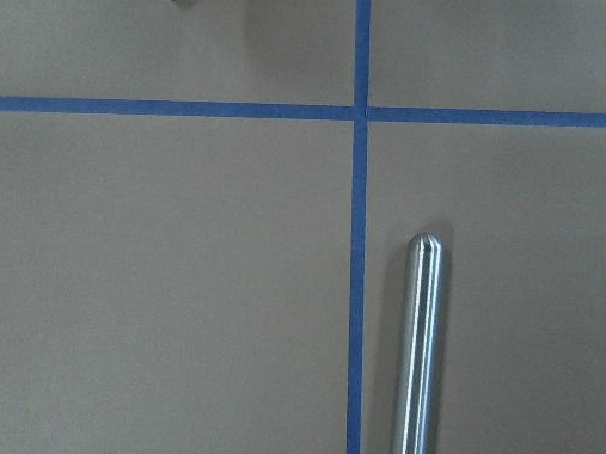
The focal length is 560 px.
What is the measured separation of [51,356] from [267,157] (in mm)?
201

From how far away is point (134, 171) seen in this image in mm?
383

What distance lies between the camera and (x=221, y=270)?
0.385m

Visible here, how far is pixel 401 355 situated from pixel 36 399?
25.2cm

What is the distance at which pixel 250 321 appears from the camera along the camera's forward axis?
38.6 cm

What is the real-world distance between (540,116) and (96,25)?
31.1 cm

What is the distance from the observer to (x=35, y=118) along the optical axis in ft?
1.252

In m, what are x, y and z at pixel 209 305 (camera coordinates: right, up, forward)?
(-0.064, -0.054, 0.385)

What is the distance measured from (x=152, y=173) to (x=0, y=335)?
15.1 cm

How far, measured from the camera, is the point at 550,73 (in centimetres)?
38.7

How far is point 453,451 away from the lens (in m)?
0.390

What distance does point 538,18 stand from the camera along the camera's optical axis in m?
0.387

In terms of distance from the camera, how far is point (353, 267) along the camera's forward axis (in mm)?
387

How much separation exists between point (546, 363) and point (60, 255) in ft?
1.143

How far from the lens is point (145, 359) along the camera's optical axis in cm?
38.5

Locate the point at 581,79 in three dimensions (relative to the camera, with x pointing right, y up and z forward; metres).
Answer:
(0.195, 0.104, 0.388)

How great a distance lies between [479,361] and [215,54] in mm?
282

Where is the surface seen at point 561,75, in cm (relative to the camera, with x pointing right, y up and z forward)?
(18.1, 10.6, 38.7)
